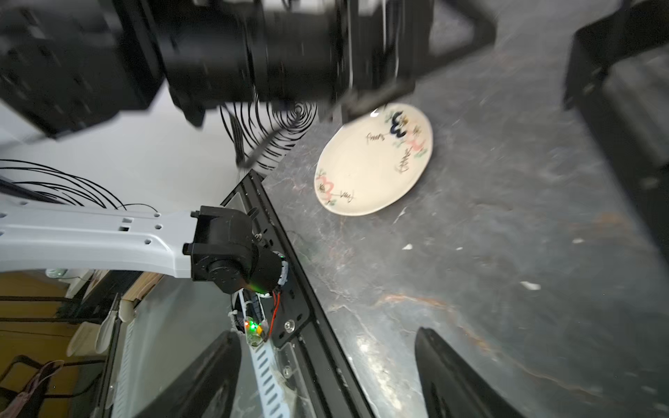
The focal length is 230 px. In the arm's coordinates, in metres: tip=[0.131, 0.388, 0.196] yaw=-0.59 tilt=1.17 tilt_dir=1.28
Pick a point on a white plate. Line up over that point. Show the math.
White plate: pixel (373, 161)
Where the gripper would land: (442, 368)
Gap right in the picture ~ -0.037 m
Gap up in the picture ~ 0.265 m
Picture right, in the arm's axes = (cos(yaw), sin(yaw)) = (cos(-0.59), sin(-0.59)) = (0.831, -0.556)
Picture up, in the arm's axes = (-sin(yaw), cos(yaw)) = (0.556, 0.831)
Move = gap right * picture right + gap up * picture up = -0.037 * (0.831, -0.556) + 0.265 * (0.556, 0.831) = (0.117, 0.241) m
Target = tip + move = (0.131, 0.388) + (0.117, 0.241) = (0.248, 0.629) m
Length of the move = sqrt(0.117**2 + 0.241**2) = 0.268 m
Lined up before moving (within 0.02 m)? 0.268 >= 0.02, so no
